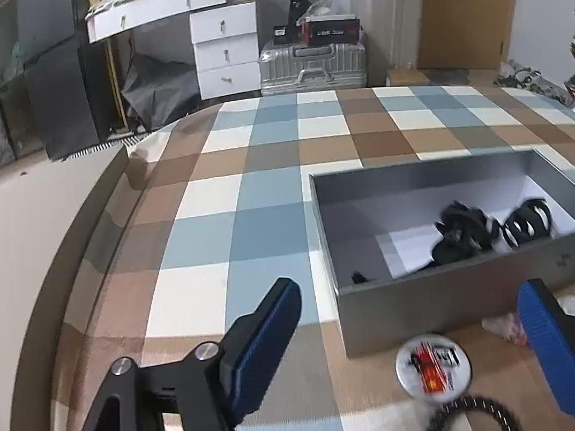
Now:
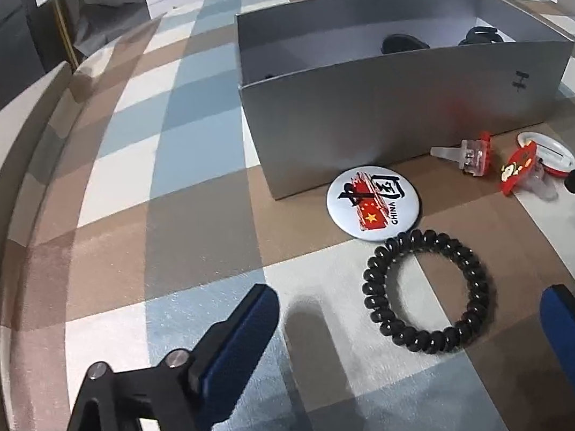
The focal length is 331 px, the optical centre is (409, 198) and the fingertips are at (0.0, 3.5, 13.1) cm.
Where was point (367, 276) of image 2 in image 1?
out of view
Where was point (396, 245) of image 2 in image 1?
[451, 408]
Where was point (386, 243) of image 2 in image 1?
[444, 406]
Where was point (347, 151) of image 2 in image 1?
[413, 325]
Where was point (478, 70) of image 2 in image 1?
[528, 261]
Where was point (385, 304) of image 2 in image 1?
out of view
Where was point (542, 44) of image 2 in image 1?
out of view
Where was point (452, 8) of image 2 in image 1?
[504, 169]
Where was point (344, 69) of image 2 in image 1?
[421, 281]
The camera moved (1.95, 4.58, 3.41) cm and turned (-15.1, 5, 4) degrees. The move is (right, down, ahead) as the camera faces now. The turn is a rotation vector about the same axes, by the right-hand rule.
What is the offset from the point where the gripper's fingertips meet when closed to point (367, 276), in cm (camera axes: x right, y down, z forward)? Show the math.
In image 1: out of view, so can't triangulate
Depth by eye ≈ 12.4 cm
Right of the camera = (x - centre x) × depth / focal length = (367 - 409) × 12.4 / 331 = -1.6 cm
Down from the camera = (y - centre y) × depth / focal length = (276 - 198) × 12.4 / 331 = 2.9 cm
From the fingertips = (right, down, depth) - fingertips = (-1.6, 2.9, 12.4) - (0.0, 3.5, 13.1) = (-1.6, -0.6, -0.7) cm
Between the fingers? yes
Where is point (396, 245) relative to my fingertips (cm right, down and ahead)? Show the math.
In image 1: (451, 408)
Lens distortion: too large to triangulate
Depth by eye ≈ 13.5 cm
Right of the camera = (x - centre x) × depth / focal length = (396 - 409) × 13.5 / 331 = -0.5 cm
Down from the camera = (y - centre y) × depth / focal length = (245 - 198) × 13.5 / 331 = 1.9 cm
From the fingertips = (right, down, depth) - fingertips = (-0.5, 1.9, 13.5) - (0.0, 3.5, 13.1) = (-0.5, -1.6, 0.4) cm
Between the fingers? maybe
